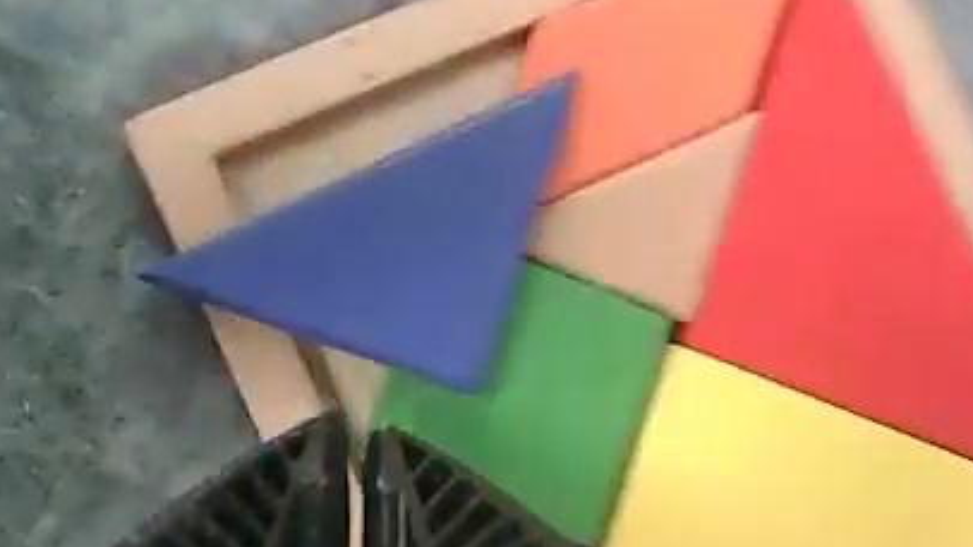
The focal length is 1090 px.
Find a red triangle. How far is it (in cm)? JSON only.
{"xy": [842, 236], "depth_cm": 16.7}
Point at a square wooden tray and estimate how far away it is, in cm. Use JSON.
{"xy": [482, 1], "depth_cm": 16.4}
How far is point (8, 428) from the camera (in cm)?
15.8
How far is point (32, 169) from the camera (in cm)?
16.1
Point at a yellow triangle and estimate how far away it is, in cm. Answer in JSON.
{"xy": [799, 512], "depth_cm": 16.4}
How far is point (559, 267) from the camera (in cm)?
16.2
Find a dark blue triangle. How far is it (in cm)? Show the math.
Pixel: (375, 245)
Opposite edges: (356, 171), (458, 390)
Apparent size = sqrt((458 - 356)^2 + (390 - 171)^2) = 242 px
Real size: about 3.4 cm
Distance from the camera = focal length * real size / apparent size = 1090 * 3.4 / 242 = 15.3 cm
